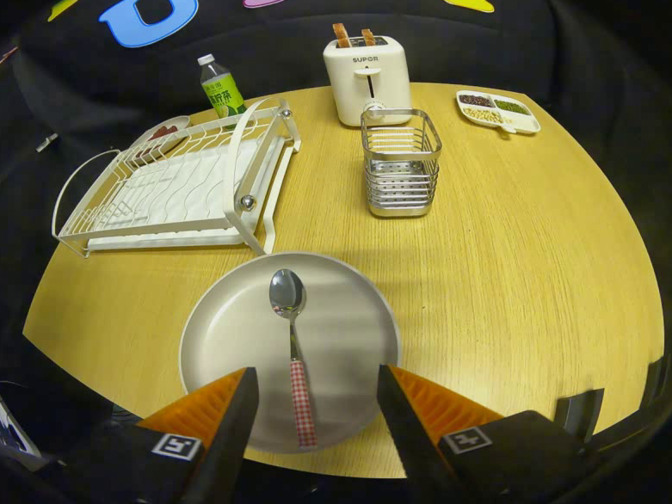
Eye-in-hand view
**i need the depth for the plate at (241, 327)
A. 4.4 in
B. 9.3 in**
B. 9.3 in

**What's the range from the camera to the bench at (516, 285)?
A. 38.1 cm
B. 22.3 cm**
B. 22.3 cm

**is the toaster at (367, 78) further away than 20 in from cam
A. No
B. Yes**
A. No

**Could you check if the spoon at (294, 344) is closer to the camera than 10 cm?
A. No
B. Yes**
A. No

